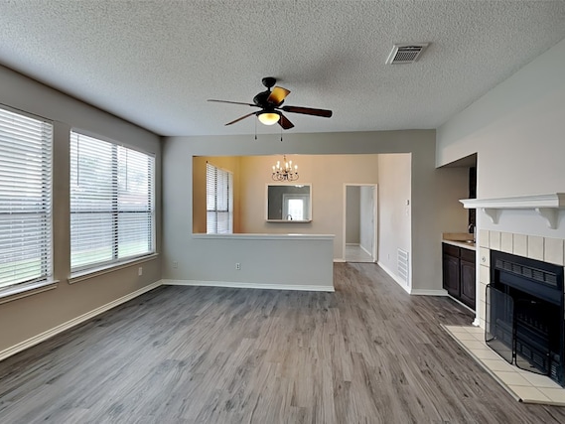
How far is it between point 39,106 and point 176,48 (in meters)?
1.80

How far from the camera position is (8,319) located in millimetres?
2583

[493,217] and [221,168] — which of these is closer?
[493,217]

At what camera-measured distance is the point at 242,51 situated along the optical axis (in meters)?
2.29

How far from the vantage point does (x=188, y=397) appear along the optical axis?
2026 millimetres

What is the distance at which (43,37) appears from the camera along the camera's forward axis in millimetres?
2126

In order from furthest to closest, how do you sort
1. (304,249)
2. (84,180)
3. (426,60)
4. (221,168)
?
(221,168)
(304,249)
(84,180)
(426,60)

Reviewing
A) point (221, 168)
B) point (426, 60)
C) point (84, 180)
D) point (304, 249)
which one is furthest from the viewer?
point (221, 168)

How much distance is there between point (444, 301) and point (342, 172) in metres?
4.22

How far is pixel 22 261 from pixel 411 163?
17.3 feet

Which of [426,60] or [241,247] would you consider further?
[241,247]

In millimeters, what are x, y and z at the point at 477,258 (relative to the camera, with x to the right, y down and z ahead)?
(2370, 568, 3358)

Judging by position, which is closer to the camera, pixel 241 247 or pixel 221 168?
pixel 241 247

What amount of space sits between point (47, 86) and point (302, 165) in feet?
18.2

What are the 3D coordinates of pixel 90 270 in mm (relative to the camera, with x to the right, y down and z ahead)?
(-2472, 756, 3548)

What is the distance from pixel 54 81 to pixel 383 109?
12.4ft

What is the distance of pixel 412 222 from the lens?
4570mm

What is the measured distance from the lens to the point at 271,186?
25.4 ft

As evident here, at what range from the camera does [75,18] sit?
6.29 ft

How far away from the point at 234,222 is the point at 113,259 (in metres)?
3.80

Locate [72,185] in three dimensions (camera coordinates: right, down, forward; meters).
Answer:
(-2.51, -0.32, 3.30)

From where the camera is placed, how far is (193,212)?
5.09 meters

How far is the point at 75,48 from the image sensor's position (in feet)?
7.42
